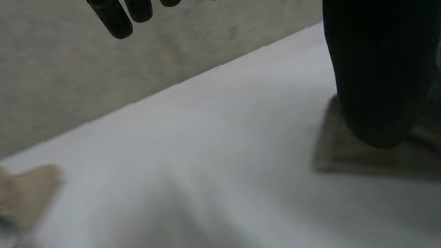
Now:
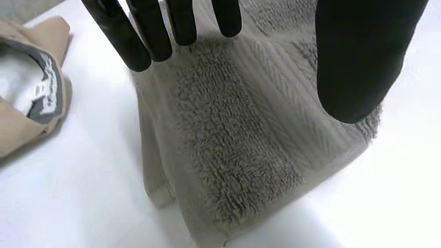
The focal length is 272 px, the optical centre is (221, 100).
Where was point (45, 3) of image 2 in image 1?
[44, 135]
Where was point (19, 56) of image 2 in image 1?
out of view
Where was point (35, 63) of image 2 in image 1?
out of view
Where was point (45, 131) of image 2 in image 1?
out of view
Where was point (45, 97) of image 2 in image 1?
out of view
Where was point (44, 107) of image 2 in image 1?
out of view
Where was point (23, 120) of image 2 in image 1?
out of view
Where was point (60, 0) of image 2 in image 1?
[59, 133]
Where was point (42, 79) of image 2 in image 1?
out of view
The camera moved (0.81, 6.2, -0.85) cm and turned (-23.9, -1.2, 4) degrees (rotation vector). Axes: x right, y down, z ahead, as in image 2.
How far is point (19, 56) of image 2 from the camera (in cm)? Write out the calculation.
Match in image 1: out of view, so can't triangulate
Depth by eye ≈ 28.5 cm
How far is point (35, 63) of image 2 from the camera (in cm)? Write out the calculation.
Match in image 1: out of view, so can't triangulate
Depth by eye ≈ 28.6 cm
